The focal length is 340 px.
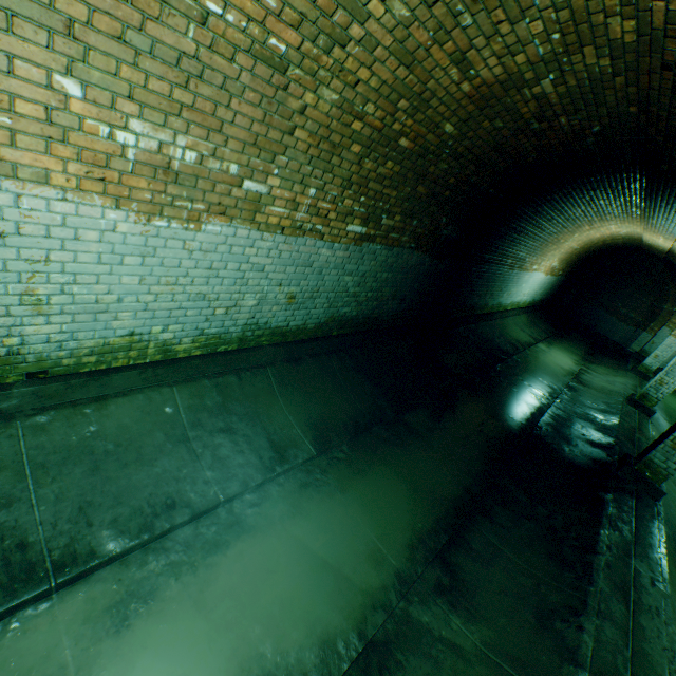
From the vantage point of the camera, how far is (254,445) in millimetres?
3881

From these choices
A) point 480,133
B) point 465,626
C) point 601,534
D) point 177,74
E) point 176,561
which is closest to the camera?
point 177,74

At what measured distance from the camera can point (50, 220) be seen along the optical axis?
2299mm

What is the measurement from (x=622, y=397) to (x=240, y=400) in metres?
11.4

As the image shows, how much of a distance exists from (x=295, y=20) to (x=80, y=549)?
4022 millimetres

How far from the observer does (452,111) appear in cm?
354

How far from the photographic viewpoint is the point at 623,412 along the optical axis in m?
8.95

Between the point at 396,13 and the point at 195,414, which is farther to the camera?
the point at 195,414

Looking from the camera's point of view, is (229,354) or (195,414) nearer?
(195,414)

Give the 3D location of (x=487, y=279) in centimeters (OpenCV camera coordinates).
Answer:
(409, -160, 924)

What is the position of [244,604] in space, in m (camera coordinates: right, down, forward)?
(-0.76, 2.16, 2.73)

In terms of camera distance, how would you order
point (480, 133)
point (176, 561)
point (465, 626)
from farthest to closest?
point (480, 133), point (465, 626), point (176, 561)

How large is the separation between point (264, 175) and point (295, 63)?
88 centimetres

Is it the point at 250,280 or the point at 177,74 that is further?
the point at 250,280

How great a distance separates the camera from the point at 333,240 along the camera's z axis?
426cm

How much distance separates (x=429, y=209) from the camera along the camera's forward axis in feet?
17.0

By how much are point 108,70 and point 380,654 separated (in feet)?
14.8

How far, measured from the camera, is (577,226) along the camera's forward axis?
10078mm

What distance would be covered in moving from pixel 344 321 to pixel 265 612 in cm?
390

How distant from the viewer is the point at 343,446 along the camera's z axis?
182 inches

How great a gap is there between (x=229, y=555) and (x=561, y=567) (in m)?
3.71

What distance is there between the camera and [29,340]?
8.75ft

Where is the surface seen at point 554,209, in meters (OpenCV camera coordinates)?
(5.01, -2.97, 7.83)
